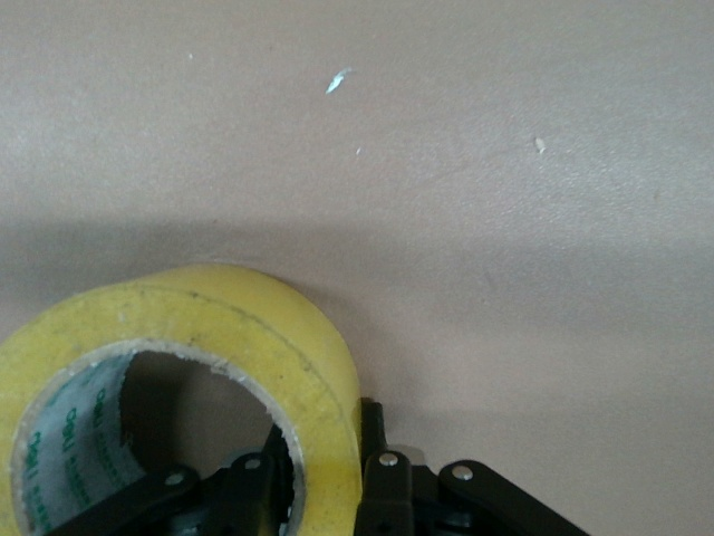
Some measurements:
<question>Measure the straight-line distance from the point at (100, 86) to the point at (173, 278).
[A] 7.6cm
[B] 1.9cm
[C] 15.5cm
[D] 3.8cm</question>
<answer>[A] 7.6cm</answer>
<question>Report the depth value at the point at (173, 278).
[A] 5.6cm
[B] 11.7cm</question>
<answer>[B] 11.7cm</answer>
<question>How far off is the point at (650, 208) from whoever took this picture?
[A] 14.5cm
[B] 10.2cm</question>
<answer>[A] 14.5cm</answer>
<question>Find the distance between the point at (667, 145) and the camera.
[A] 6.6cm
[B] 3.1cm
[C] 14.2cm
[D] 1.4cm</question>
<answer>[C] 14.2cm</answer>
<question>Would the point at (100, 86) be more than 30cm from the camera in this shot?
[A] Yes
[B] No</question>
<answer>[B] No</answer>
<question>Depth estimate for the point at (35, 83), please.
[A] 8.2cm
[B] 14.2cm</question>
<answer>[B] 14.2cm</answer>
